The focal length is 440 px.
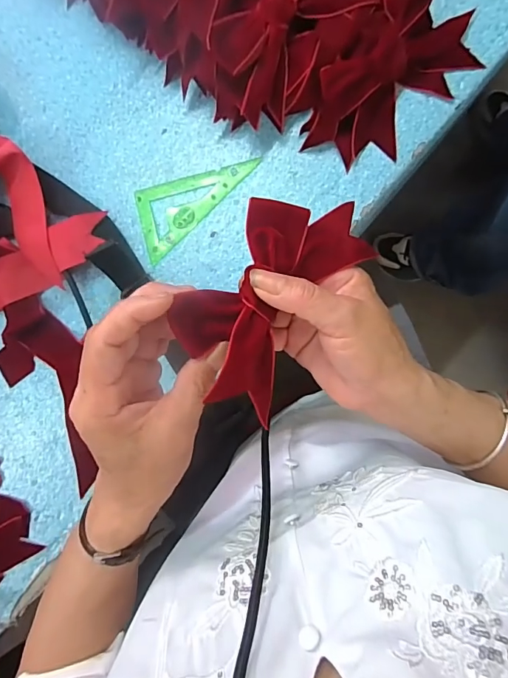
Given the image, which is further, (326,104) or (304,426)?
(304,426)

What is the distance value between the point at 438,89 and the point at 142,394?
13.11 inches

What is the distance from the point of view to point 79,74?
38.6cm

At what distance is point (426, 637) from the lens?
19.3 cm

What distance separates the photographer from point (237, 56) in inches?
12.83

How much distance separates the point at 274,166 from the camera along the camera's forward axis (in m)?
0.37

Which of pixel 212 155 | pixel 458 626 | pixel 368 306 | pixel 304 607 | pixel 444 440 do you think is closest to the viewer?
pixel 458 626

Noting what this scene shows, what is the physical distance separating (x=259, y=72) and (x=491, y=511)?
1.078 ft

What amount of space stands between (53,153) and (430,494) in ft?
1.31

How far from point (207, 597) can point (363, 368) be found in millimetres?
158

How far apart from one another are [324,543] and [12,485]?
11.73 inches

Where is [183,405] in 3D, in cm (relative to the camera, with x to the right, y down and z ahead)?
(-3.9, 3.6, 23.9)

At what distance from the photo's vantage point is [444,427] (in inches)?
10.94

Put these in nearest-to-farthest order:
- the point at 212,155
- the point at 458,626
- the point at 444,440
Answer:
the point at 458,626
the point at 444,440
the point at 212,155

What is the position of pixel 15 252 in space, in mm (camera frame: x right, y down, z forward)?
(-209, -75, 383)

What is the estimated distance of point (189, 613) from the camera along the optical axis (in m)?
0.24

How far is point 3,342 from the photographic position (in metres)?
0.39

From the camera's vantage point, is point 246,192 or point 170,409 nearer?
point 170,409

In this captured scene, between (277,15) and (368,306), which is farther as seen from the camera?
(277,15)

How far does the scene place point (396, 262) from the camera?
101.3cm

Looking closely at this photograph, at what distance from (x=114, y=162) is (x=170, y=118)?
62 millimetres

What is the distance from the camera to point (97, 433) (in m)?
0.22

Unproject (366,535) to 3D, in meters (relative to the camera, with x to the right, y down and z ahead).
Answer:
(0.062, 0.108, 0.240)
